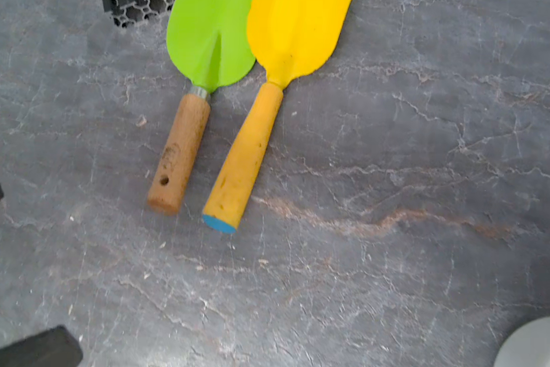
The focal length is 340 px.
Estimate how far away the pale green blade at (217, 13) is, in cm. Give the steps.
Real size ≈ 5.8 cm
Edges: (170, 13), (247, 14)
Size in the image = √((247 − 170)² + (14 − 13)²) = 77 px
Distance from the camera = focal length × real size / size in the image = 340 × 5.8 / 77 = 25.6 cm
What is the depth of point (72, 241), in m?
0.266
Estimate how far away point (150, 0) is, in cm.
26.3
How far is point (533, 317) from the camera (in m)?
0.214
